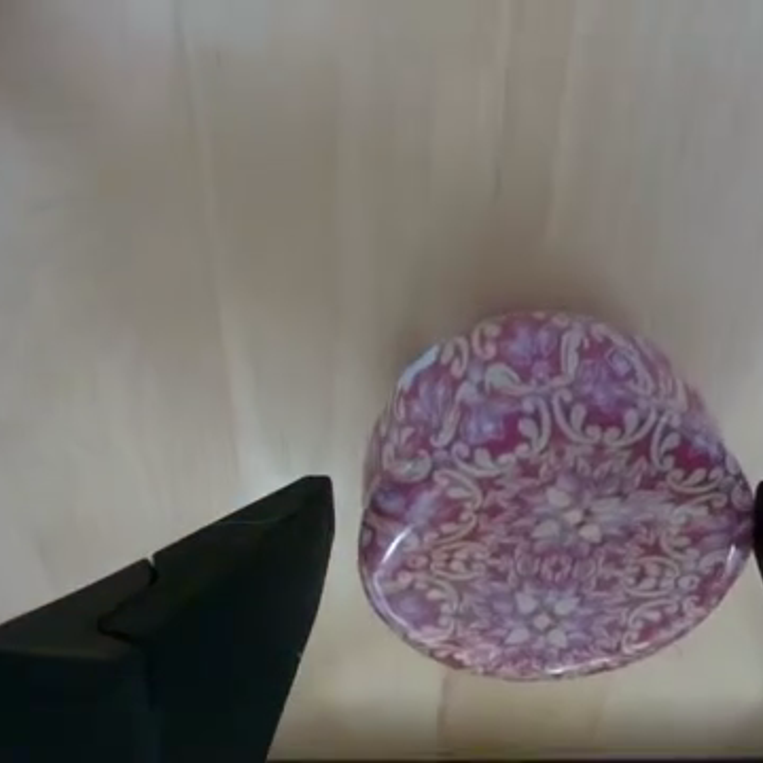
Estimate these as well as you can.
Prompt: Please report the distance between the fingertips and the pink-red candle @ column 554, row 499. Answer in a sentence.
Response: The fingertips are 0.018 meters from the pink-red candle @ column 554, row 499.

